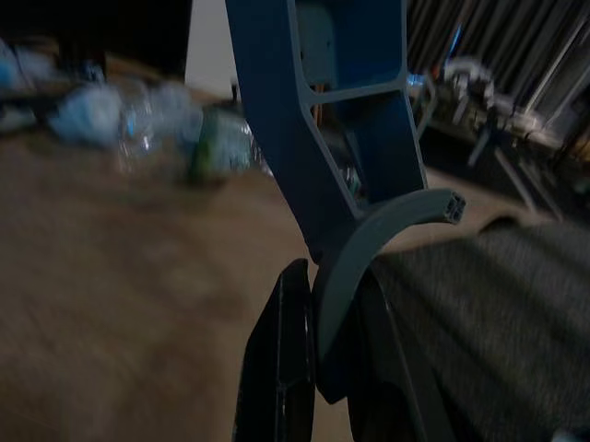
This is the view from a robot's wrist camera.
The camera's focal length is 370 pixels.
Next: the surface at column 501, row 292 or the surface at column 98, row 56, which is closer to the camera? Use a full sentence.

Of the surface at column 501, row 292 and the surface at column 98, row 56, the lower depth value goes to the surface at column 501, row 292.

More than 470 millimeters between the camera and the surface at column 464, row 310? Write 1 for yes and 0 for no.

0

Depth of the surface at column 29, row 351 from the viewer? A rough figure will do. Use a full sentence.

From the viewpoint of this photo, the surface at column 29, row 351 is 163 millimeters away.

Find the real distance, not the image one, between the surface at column 98, row 56 and the surface at column 251, row 235. A rough figure will do. Use a full sentence.

Taking depth into account, the surface at column 98, row 56 and the surface at column 251, row 235 are 295 millimeters apart.

Check: the surface at column 251, row 235 nearer than 200 millimeters to camera? Write 1 for yes and 0 for no.

0

Say the depth of the surface at column 217, row 138. A rough figure will do. Use a full sentence.

The surface at column 217, row 138 has a depth from the camera of 280 millimeters.

